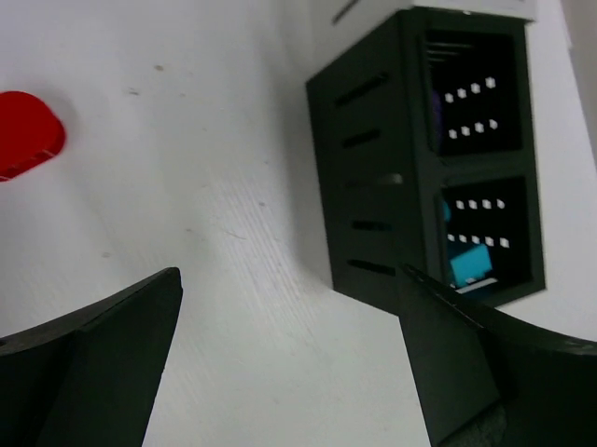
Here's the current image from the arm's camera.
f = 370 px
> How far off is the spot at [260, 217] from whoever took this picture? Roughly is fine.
It's 31 centimeters away.
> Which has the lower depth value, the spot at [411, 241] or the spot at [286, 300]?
The spot at [411, 241] is closest.
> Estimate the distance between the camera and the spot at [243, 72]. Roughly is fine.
Its depth is about 30 centimeters.
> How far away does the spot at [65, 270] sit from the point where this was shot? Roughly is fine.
I'd say 25 centimeters.
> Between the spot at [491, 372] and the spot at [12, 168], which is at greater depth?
The more distant is the spot at [12, 168].
